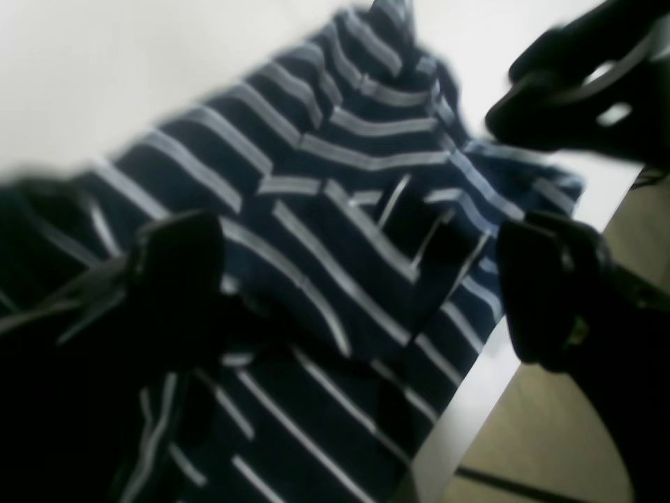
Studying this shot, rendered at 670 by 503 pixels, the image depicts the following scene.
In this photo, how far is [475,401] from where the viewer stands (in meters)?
0.205

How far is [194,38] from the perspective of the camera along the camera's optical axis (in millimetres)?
215

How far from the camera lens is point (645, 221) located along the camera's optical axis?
154.0 centimetres

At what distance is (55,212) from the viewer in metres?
0.173

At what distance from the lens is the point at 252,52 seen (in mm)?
223

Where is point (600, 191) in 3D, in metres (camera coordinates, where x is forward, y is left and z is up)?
(0.284, -0.211, 0.048)

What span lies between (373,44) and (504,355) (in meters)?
0.211

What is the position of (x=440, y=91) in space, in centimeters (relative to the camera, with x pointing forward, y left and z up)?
(25.4, -7.2, 10.9)

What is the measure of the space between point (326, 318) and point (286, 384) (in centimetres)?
3.6

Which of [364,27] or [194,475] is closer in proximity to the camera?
[194,475]

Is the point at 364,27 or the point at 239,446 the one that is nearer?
the point at 239,446

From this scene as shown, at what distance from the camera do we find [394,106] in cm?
24.3

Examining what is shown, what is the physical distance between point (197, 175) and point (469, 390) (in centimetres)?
18.3

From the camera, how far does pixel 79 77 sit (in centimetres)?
19.1

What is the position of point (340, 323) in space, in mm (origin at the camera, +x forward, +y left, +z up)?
(185, -3, -35)

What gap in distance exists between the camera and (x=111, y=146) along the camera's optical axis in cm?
18.6

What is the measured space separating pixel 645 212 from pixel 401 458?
1.929 metres

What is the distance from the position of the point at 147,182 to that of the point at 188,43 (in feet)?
0.282

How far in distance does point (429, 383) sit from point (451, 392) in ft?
0.047

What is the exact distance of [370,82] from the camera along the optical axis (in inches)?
9.60
